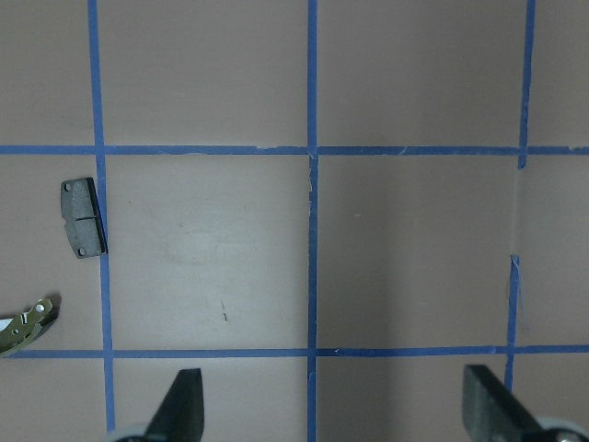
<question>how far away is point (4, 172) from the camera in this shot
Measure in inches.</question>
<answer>18.9 in</answer>
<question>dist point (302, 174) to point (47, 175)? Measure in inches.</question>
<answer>11.3 in</answer>
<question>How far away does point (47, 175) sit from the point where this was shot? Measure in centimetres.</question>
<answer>48.1 cm</answer>
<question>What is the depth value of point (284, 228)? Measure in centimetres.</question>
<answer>49.5 cm</answer>
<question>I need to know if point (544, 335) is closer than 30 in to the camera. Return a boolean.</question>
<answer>true</answer>
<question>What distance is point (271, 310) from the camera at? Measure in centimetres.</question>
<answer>50.5 cm</answer>
